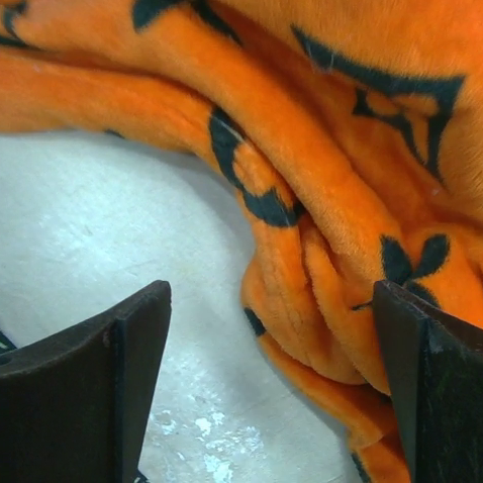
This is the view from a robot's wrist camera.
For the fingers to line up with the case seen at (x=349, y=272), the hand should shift 3 centimetres to the right.
